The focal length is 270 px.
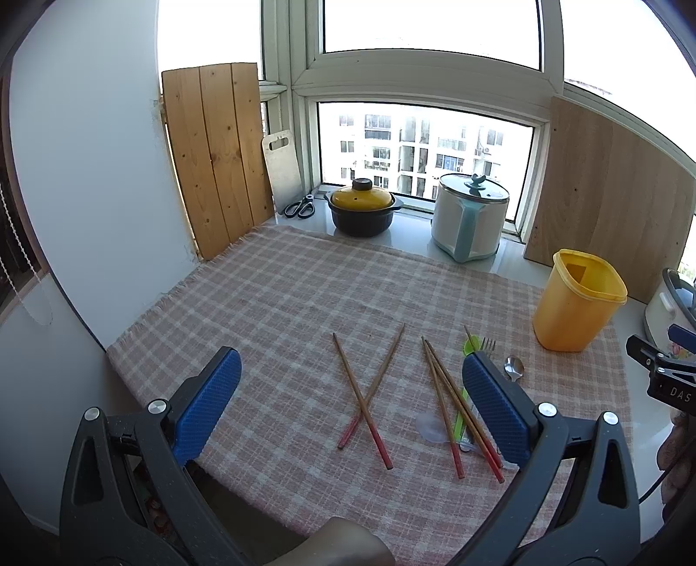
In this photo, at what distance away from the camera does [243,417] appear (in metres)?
0.294

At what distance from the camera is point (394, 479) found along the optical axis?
233mm

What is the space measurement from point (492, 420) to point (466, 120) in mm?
728

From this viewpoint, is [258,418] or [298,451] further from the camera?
[258,418]

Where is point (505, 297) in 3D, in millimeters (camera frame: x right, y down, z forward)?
(306, 43, 458)

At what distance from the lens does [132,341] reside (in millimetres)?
374

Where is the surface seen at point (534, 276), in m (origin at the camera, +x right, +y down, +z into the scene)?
(0.428, 0.004, 0.512)

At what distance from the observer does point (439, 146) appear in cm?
65.7

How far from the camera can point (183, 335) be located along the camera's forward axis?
0.398 metres

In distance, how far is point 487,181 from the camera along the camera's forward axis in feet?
1.847

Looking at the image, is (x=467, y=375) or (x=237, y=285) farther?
(x=237, y=285)

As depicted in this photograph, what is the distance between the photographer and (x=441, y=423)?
0.285 meters

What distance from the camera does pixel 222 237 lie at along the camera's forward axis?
1.979 feet

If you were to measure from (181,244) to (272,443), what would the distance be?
17.65 inches

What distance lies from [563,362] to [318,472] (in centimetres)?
41.3

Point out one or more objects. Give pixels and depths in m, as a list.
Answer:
- cutting board (283, 167): 0.723 m
- yellow lid (363, 199): 0.597 m
- pink checked cloth (283, 304): 0.462 m

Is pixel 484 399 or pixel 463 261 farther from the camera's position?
pixel 463 261

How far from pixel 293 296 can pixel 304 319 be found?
63 millimetres
